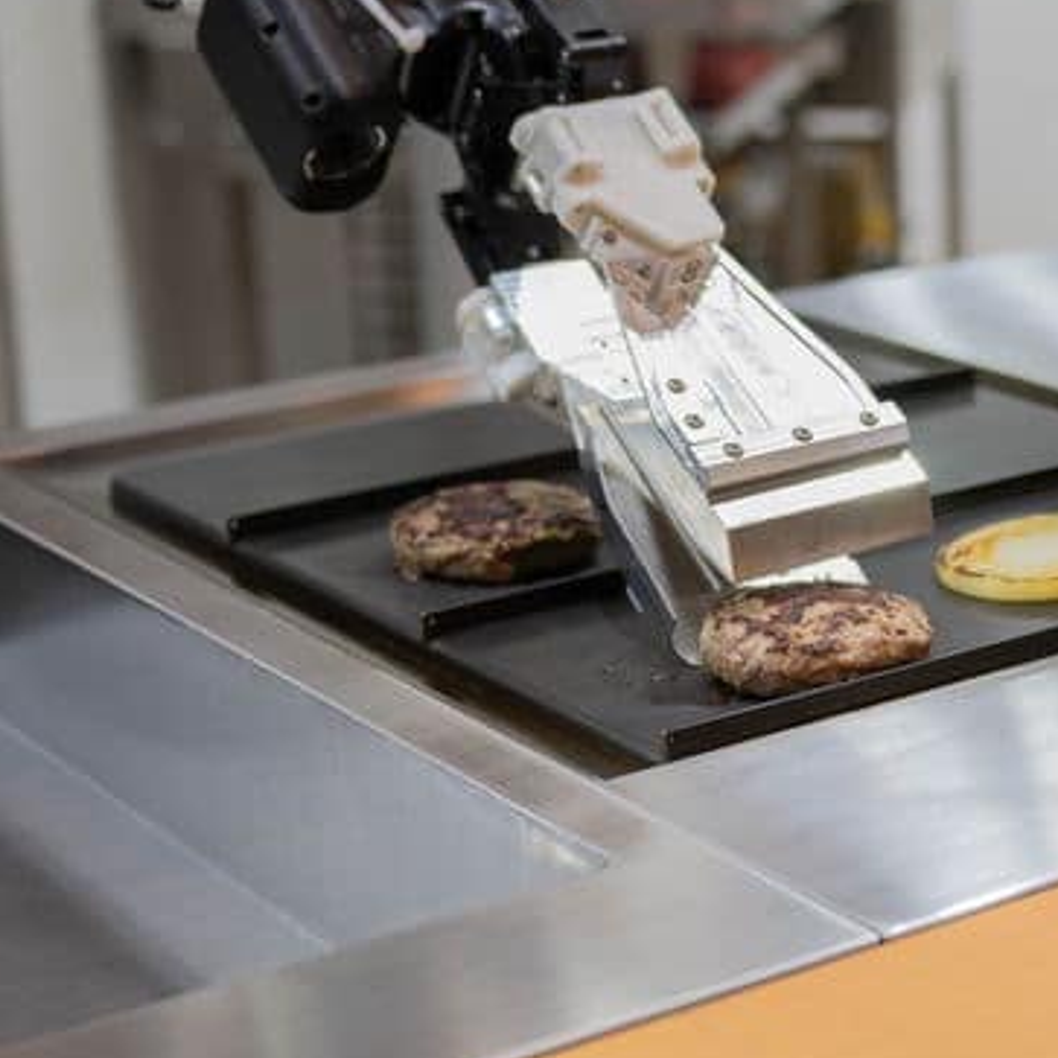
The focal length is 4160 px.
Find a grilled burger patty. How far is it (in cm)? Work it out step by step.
Pixel: (811, 636)
Edge pixels: (700, 645), (931, 625)
Size in pixels = √((931 - 700)² + (645 - 625)²) = 232 px
True size ≈ 9.0 cm
Distance = focal length × true size / size in pixels = 4160 × 9.0 / 232 = 161.4 cm
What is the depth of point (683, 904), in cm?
144.3
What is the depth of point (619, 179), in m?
1.59
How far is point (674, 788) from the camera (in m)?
1.54
